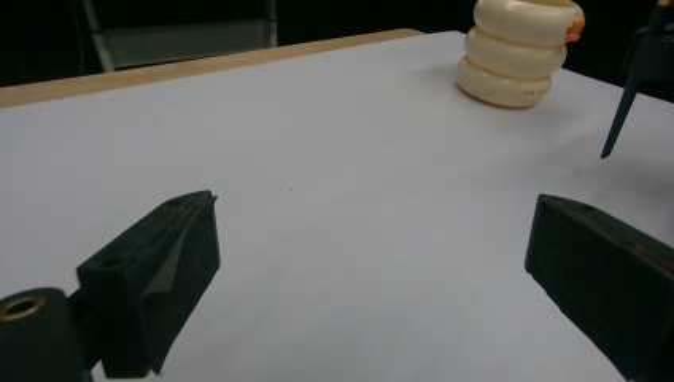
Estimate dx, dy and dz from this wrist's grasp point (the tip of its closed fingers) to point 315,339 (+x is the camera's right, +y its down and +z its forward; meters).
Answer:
(-0.020, 0.061, 0.046)

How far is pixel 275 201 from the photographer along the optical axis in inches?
9.01

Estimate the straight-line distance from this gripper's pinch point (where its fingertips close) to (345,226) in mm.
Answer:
104

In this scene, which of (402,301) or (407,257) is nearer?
(402,301)

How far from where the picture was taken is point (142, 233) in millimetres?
69

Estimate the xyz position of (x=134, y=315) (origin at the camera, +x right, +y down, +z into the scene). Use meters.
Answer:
(-0.036, 0.022, 0.060)

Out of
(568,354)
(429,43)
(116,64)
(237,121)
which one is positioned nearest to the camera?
(568,354)

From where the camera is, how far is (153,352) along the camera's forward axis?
0.065 metres

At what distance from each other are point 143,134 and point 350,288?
210 millimetres

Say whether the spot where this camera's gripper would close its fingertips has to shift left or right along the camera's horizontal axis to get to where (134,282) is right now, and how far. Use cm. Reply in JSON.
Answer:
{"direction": "left", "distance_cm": 4.5}

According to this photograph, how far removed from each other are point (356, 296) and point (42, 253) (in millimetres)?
165

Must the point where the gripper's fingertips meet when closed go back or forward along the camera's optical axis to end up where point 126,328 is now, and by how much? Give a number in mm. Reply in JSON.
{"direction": "back", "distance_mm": 53}

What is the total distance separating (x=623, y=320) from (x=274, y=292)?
142 mm

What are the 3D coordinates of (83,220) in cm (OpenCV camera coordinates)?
(-14.8, 1.7, 19.9)

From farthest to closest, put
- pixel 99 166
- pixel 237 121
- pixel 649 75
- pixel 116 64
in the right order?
pixel 116 64
pixel 237 121
pixel 99 166
pixel 649 75

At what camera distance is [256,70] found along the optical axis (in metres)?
0.396

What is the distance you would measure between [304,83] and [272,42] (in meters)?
1.499

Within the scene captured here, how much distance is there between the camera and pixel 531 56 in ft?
1.092

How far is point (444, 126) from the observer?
33.2 cm

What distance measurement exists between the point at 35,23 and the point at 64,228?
1557 millimetres

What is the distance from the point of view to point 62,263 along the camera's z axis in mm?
175

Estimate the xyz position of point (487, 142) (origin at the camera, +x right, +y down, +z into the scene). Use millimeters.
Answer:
(137, -45, 316)

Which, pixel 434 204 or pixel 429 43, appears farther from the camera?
pixel 429 43

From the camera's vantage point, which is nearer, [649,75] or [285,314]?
[285,314]

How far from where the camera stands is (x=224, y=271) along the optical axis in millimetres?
182

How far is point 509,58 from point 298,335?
1.069 ft

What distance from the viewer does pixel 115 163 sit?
24.3 cm
